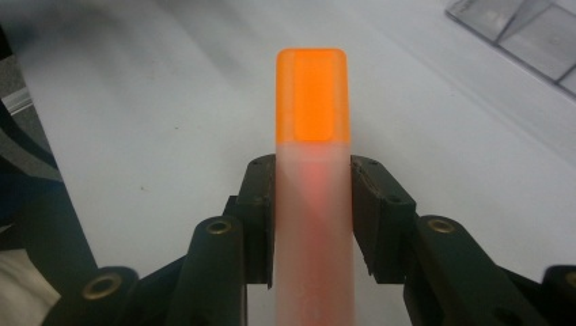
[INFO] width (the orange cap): 0.023 m.
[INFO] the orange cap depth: 0.092 m.
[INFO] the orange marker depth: 0.084 m.
